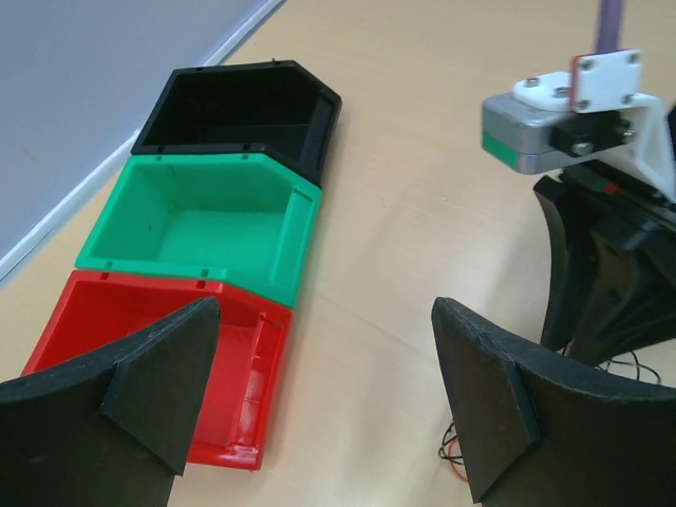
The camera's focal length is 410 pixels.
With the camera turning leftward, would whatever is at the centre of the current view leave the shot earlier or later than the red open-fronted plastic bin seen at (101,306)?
earlier
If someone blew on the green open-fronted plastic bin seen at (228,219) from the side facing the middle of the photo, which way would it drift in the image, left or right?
left
